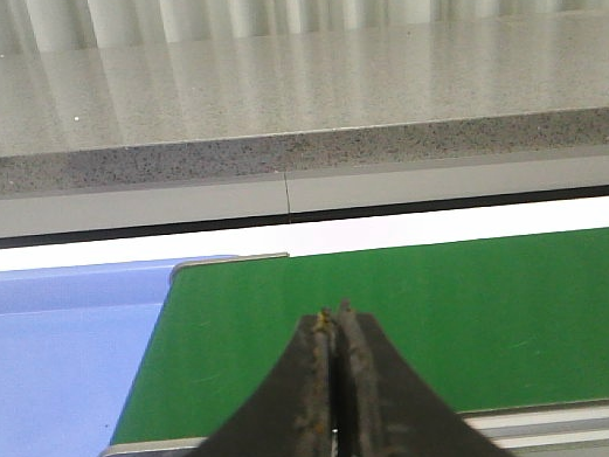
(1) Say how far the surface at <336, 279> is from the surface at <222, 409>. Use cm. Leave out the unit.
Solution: 11.4
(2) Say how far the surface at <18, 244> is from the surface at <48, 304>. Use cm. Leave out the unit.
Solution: 15.5
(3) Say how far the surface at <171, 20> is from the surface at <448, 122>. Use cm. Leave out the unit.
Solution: 65.6
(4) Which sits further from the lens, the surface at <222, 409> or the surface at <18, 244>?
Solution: surface at <18, 244>
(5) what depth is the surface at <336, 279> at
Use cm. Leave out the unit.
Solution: 35.3
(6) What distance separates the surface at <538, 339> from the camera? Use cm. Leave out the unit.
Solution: 28.5
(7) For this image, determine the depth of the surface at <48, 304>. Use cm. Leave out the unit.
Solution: 47.5
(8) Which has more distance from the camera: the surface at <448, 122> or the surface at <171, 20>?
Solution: surface at <171, 20>
